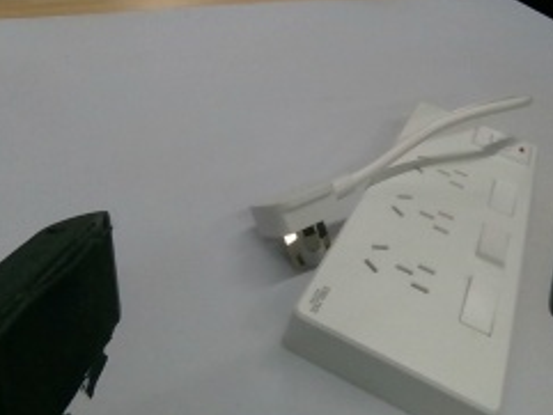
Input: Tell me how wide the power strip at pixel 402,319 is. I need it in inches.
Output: 3.3 in
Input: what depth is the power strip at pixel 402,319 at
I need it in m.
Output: 0.205 m
